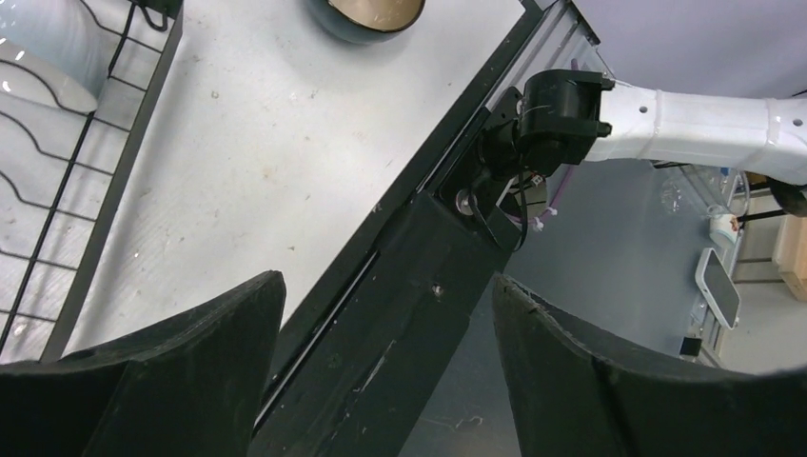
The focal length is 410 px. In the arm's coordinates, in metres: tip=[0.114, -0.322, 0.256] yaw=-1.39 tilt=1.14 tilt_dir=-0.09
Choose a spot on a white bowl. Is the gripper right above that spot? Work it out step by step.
White bowl: pixel (51, 66)
Where the gripper would land: (256, 296)
Offset right in the picture ≈ -0.138 m
Offset up in the picture ≈ 0.120 m
Picture right, in the arm's axes = (cos(yaw), sin(yaw)) = (cos(-1.39), sin(-1.39)) = (0.180, -0.984)
Picture up, in the arm's axes = (-sin(yaw), cos(yaw)) = (0.984, 0.180)
Move = offset right * picture right + offset up * picture up = -0.138 * (0.180, -0.984) + 0.120 * (0.984, 0.180) = (0.093, 0.157) m
Target = tip + move = (0.114, -0.322) + (0.093, 0.157) = (0.207, -0.165) m
Length of the move = sqrt(0.093^2 + 0.157^2) = 0.182 m
Lined up (within 0.02 m)? 0.182 >= 0.02, so no
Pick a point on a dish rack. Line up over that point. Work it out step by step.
Dish rack: pixel (68, 151)
Where the gripper would land: (256, 296)
Offset right in the picture ≈ -0.145 m
Offset up in the picture ≈ 0.103 m
Picture right, in the arm's axes = (cos(yaw), sin(yaw)) = (cos(-1.39), sin(-1.39)) = (0.180, -0.984)
Picture up, in the arm's axes = (-sin(yaw), cos(yaw)) = (0.984, 0.180)
Move = offset right * picture right + offset up * picture up = -0.145 * (0.180, -0.984) + 0.103 * (0.984, 0.180) = (0.075, 0.161) m
Target = tip + move = (0.114, -0.322) + (0.075, 0.161) = (0.189, -0.161) m
Length of the move = sqrt(0.075^2 + 0.161^2) = 0.178 m
Already lined up (within 0.02 m)? 0.178 >= 0.02, so no
